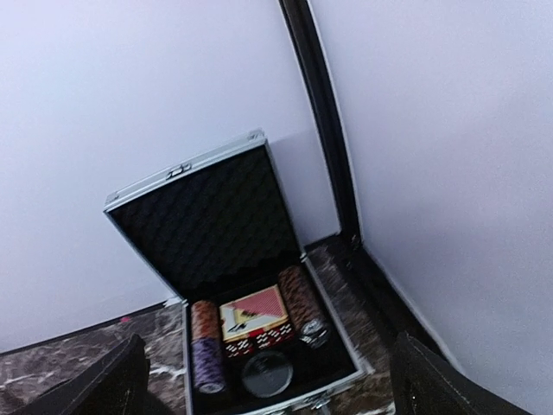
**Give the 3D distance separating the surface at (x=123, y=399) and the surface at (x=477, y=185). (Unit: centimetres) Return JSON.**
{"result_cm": 23.6}

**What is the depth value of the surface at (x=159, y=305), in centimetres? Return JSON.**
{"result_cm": 49.7}

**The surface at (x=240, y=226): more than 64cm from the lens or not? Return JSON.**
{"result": false}

